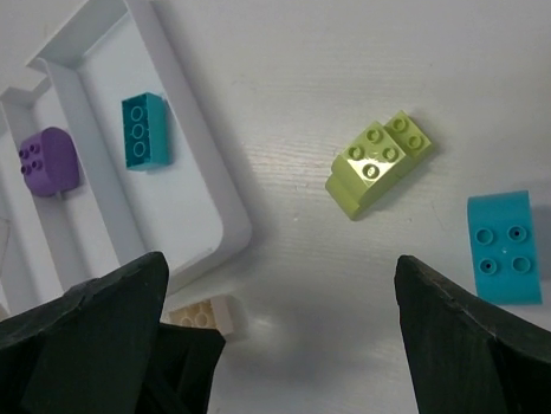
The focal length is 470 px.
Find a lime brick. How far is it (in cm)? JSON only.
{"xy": [381, 162], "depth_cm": 29.5}
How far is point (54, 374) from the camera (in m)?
0.083
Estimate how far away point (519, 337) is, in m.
0.081
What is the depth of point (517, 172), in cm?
29.5
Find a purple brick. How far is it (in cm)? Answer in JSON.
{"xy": [47, 159], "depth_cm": 43.6}
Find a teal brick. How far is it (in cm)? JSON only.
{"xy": [144, 131], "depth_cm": 40.5}
